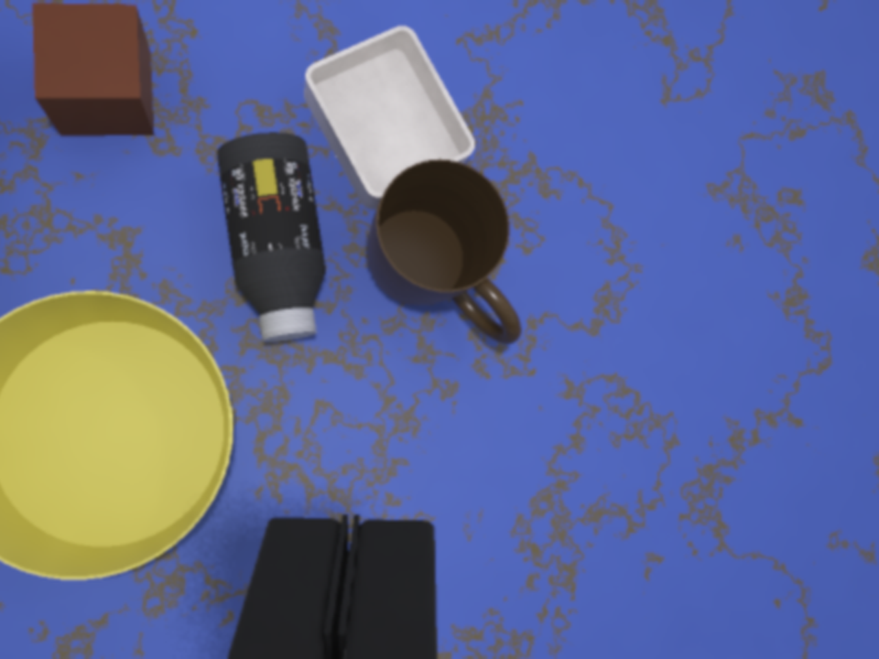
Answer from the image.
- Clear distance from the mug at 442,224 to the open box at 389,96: 0.4 cm
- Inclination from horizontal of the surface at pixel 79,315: 80°
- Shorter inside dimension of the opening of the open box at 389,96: 6.8 cm
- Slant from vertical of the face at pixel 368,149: 90°
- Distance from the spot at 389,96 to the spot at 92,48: 17.3 cm
